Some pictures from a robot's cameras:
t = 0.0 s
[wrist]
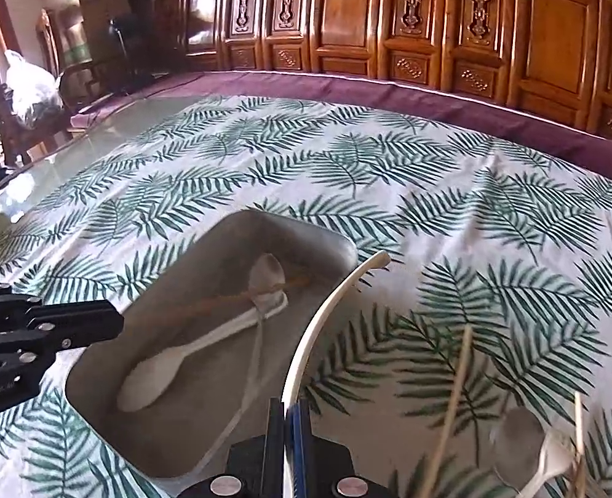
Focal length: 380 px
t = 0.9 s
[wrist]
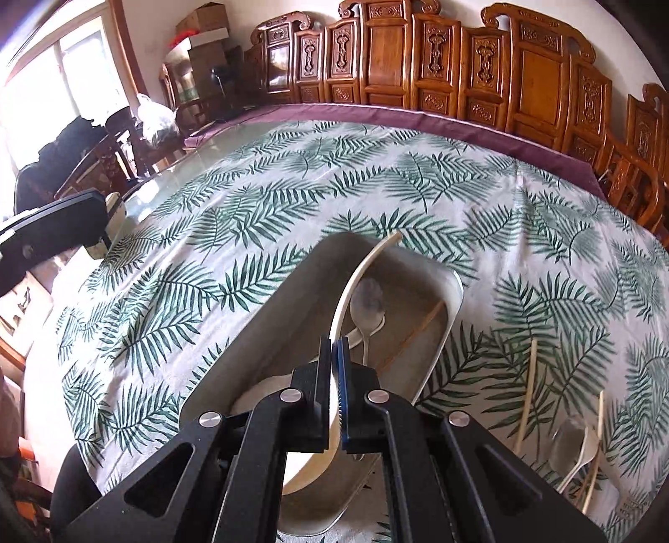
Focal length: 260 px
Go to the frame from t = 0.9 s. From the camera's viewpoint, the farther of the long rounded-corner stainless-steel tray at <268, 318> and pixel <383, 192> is pixel <383, 192>.
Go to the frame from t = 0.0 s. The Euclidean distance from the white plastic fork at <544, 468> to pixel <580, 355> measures 12 centimeters.
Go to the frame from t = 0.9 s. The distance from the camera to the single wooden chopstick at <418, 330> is 20 centimeters.
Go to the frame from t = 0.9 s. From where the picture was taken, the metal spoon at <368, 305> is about 20 centimeters away.
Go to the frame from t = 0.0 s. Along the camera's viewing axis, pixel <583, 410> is 20 centimeters out.
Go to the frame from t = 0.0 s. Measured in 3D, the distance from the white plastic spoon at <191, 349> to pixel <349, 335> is 12 centimeters.
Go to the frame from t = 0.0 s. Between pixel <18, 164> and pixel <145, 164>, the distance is 117 centimeters.
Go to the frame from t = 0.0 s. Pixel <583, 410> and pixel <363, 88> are 107 centimeters apart.
